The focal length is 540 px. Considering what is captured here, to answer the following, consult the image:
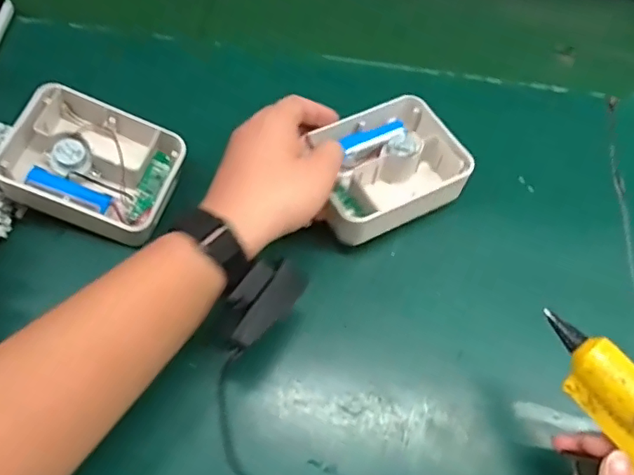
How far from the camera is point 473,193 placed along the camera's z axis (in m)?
0.50

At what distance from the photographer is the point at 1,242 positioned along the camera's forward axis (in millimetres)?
464

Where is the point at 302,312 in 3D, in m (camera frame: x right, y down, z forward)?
(-0.012, 0.061, 0.442)

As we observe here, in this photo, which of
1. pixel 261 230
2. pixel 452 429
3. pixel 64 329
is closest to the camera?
pixel 64 329

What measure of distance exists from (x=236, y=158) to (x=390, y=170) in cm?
14.3

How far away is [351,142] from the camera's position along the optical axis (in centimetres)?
47.6

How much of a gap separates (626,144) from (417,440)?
0.38 metres

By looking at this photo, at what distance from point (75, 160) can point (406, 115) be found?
287mm

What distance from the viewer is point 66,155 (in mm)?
439

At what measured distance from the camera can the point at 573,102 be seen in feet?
1.84

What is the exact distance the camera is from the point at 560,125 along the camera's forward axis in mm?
546

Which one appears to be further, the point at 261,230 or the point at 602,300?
the point at 602,300

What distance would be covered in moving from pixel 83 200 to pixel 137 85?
0.18 m

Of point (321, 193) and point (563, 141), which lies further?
point (563, 141)

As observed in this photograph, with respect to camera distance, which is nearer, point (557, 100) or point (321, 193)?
point (321, 193)

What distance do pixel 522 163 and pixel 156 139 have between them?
0.34 m

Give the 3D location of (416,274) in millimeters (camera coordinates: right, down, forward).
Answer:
(87, 32, 474)

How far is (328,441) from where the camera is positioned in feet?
1.33

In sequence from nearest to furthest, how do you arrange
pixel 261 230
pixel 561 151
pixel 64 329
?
pixel 64 329
pixel 261 230
pixel 561 151

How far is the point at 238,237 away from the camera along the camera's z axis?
0.35m

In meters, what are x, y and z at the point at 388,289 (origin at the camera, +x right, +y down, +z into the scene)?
(0.062, 0.045, 0.468)

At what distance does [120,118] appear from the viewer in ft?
1.55

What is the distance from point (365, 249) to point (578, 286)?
0.620 ft
